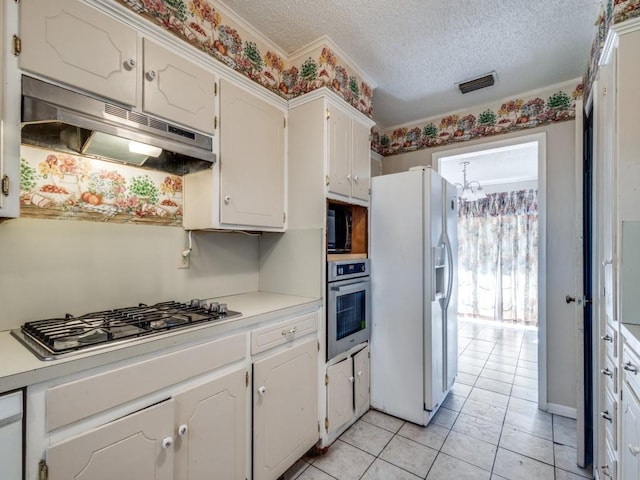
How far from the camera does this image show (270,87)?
2053 mm

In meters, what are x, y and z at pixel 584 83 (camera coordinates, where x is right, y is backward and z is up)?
(1.98, -2.26, 1.17)

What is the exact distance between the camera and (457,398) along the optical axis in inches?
102

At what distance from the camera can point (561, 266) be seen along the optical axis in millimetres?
2395

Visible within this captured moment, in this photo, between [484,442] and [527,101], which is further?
[527,101]

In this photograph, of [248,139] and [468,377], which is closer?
[248,139]

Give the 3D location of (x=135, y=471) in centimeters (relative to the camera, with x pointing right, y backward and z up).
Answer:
(-62, -102, -78)

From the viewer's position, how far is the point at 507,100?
8.74ft

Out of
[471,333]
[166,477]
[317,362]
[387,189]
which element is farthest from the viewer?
[471,333]

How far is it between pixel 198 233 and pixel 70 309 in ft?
2.37

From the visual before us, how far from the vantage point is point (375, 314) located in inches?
92.3

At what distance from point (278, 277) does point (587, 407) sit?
2124mm

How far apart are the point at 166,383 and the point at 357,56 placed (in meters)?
2.25

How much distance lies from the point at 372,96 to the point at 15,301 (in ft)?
8.71

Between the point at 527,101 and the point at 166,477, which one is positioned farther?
the point at 527,101

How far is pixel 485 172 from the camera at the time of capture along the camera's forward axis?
477cm

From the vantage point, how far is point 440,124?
9.82ft

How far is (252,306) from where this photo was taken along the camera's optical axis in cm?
167

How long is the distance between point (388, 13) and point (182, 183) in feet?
5.06

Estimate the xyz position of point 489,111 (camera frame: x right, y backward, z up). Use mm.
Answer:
(1544, -2750, 1171)

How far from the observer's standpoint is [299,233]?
6.63 feet

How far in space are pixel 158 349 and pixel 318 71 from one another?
183cm

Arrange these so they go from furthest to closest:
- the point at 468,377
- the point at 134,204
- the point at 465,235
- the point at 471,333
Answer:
the point at 465,235 → the point at 471,333 → the point at 468,377 → the point at 134,204
